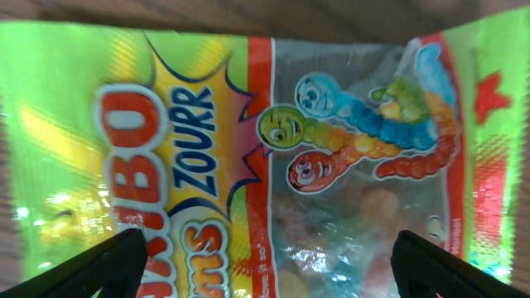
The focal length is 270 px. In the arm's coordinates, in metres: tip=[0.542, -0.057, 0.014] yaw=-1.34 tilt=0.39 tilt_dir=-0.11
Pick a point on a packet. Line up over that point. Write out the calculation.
Packet: at (271, 149)
Going straight down, the gripper lands at: (263, 244)
Offset right in the picture ≈ 0.003 m
Offset up in the picture ≈ 0.034 m
Picture right, in the arm's axes = (cos(yaw), sin(yaw)) = (cos(-1.34), sin(-1.34)) = (0.229, -0.973)
Picture up, in the arm's axes = (-sin(yaw), cos(yaw)) = (0.973, 0.229)
Move = offset right * picture right + offset up * picture up = 0.003 * (0.229, -0.973) + 0.034 * (0.973, 0.229) = (0.034, 0.005) m
Goal = tip + move = (0.542, -0.057) + (0.034, 0.005) = (0.576, -0.052) m
Length of the move = sqrt(0.034^2 + 0.005^2) = 0.034 m
Already lined up (within 0.02 m)? 0.034 >= 0.02, so no
